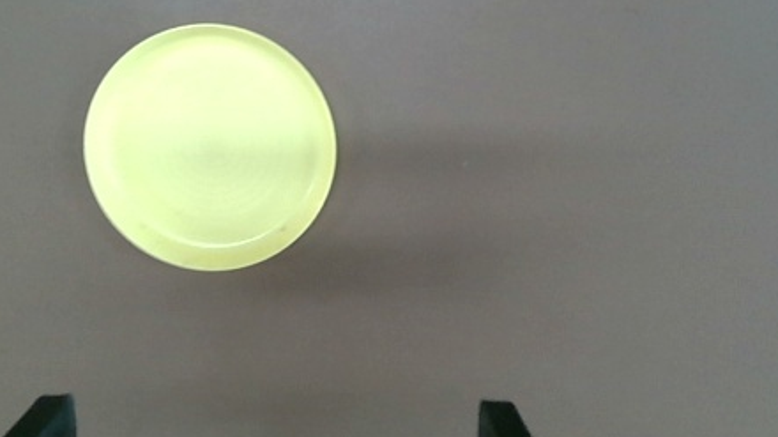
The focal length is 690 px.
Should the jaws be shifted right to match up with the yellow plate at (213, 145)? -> no
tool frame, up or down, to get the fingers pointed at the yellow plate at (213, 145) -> up
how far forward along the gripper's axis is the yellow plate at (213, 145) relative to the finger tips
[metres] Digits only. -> 0.364
